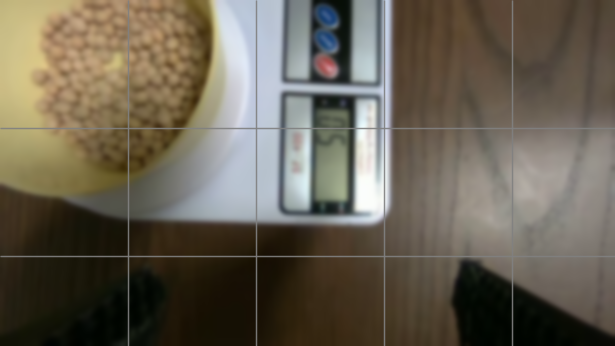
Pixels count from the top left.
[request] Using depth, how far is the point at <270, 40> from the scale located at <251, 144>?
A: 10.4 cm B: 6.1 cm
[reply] B
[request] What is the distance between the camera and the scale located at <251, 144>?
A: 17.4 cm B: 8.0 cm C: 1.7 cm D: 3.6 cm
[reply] A
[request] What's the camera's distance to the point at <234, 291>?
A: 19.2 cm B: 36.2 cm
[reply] A
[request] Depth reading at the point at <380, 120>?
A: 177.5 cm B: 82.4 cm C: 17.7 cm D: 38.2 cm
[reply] C
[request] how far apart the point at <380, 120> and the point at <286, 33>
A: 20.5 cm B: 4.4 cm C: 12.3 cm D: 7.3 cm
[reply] D
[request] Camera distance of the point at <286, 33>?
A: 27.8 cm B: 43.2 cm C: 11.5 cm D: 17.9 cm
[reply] D
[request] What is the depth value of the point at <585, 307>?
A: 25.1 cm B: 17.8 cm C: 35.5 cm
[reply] B
